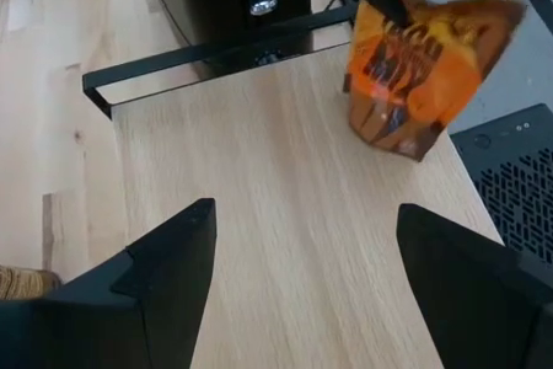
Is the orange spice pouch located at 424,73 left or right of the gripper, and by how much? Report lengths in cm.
5.7 centimeters to the right
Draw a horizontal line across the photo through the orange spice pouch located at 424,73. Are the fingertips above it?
no
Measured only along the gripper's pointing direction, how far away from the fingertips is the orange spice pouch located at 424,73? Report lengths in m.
0.084 meters
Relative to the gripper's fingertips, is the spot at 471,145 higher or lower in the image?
higher
